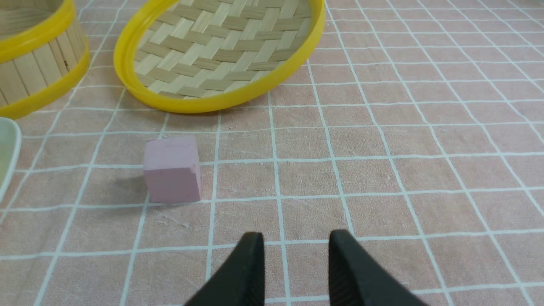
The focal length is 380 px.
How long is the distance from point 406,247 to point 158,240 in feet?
0.53

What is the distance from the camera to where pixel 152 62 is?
16.24 inches

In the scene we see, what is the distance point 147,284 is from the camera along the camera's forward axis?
0.760 feet

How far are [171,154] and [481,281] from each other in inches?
8.48

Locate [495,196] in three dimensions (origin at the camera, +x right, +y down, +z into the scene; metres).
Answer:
(0.160, 0.027, 0.288)

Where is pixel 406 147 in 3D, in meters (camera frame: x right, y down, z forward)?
(0.107, -0.011, 0.329)

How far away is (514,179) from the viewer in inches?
11.89

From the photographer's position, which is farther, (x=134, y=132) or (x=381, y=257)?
(x=134, y=132)

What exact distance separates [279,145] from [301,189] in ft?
0.18

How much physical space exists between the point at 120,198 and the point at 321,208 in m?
0.15

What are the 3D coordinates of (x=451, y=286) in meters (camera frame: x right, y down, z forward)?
(0.103, 0.076, 0.233)

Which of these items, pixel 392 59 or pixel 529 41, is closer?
pixel 392 59

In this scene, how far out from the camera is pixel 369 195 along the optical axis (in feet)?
0.94

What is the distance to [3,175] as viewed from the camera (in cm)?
28.0

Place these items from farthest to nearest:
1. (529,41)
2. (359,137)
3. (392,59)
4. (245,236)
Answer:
(529,41), (392,59), (359,137), (245,236)

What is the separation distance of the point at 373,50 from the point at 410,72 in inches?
2.37

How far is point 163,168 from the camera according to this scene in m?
0.26

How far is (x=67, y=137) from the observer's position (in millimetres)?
332

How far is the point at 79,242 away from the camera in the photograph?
253mm

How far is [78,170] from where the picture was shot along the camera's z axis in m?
0.30

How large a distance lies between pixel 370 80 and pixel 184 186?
239 mm

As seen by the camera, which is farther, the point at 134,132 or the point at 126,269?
the point at 134,132

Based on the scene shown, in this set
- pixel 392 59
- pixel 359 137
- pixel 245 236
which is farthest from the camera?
pixel 392 59
